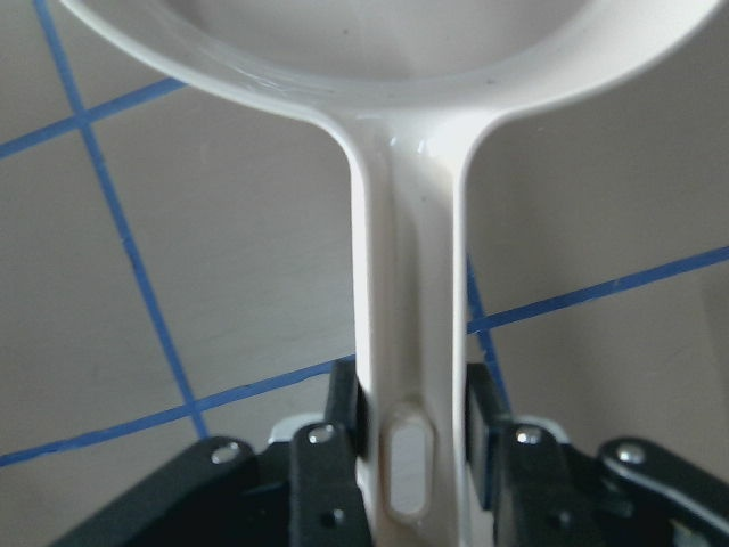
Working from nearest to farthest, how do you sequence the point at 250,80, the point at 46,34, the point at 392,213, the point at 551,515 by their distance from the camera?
the point at 551,515 → the point at 392,213 → the point at 250,80 → the point at 46,34

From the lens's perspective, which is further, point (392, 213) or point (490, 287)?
point (490, 287)

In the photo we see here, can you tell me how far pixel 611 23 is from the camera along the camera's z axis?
17.5cm

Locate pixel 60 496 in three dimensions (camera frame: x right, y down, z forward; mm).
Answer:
(-246, 179, 418)

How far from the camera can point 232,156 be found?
1.202ft

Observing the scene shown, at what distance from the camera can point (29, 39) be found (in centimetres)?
36.5

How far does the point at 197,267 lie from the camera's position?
0.380 meters

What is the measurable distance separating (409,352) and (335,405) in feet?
0.094

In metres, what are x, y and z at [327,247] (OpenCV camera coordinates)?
(-0.030, -0.017, 0.372)

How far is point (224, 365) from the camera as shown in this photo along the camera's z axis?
15.35 inches

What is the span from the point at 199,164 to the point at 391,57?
221mm

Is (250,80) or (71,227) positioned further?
(71,227)

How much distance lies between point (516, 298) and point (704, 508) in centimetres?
28.8

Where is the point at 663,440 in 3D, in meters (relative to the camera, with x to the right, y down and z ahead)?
(0.215, 0.123, 0.383)

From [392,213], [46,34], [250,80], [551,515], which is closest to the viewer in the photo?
[551,515]

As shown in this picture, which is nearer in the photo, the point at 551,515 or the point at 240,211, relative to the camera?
the point at 551,515

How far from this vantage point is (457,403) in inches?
5.48

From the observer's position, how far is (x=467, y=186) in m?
0.361

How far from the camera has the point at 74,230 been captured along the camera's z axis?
0.382 meters

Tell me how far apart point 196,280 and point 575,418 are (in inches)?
11.55

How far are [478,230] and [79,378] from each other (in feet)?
1.045

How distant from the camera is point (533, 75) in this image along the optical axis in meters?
0.171

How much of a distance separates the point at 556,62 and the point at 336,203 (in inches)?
8.28
